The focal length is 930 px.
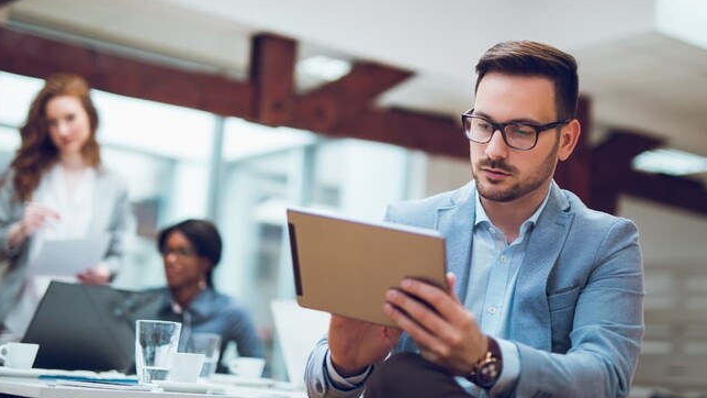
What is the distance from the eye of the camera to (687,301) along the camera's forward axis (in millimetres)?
8901

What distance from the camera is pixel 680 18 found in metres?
5.04

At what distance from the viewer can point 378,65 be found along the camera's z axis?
5472 mm

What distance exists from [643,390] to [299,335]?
5391mm

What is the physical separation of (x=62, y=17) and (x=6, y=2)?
162cm

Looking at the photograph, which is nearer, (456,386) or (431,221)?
(456,386)

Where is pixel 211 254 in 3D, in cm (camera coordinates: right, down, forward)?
(-53, 21, 350)

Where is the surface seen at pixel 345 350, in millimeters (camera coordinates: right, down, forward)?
(-14, 252, 1554)

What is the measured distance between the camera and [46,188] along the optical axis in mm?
3253

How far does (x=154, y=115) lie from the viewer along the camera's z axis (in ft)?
20.3

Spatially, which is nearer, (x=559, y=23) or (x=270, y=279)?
(x=559, y=23)

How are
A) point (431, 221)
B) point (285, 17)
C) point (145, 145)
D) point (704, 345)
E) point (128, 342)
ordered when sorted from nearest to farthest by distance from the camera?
point (431, 221)
point (128, 342)
point (285, 17)
point (145, 145)
point (704, 345)

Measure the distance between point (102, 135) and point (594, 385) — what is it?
16.2 feet

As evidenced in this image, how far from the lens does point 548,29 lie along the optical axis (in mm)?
5636

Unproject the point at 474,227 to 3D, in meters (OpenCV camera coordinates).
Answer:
(0.23, 0.05, 1.73)

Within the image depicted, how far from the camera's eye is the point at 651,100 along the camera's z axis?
6307 mm

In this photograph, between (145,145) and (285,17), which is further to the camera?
(145,145)

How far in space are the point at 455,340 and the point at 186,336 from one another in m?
1.33

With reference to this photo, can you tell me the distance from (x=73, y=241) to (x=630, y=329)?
76.4 inches

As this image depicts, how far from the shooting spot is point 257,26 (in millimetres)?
4988

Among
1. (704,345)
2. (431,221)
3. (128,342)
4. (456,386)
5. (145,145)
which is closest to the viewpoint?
(456,386)

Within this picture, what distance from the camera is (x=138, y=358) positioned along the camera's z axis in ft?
6.01

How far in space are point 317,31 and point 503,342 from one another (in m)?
3.96
